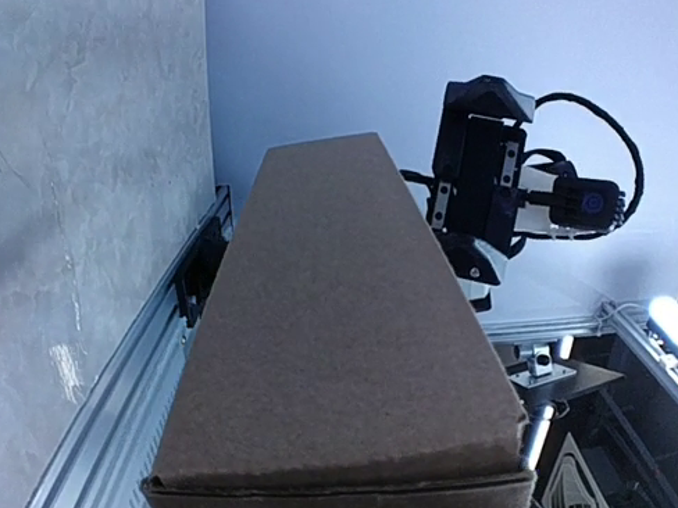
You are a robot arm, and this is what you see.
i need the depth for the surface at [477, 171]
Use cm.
Roughly 35.2 cm from the viewpoint.

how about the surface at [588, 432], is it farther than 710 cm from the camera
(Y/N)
N

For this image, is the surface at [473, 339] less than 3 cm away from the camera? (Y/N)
N

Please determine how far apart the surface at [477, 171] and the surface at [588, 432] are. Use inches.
It comes to 158.0 in.

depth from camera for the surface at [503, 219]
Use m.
0.349 m.

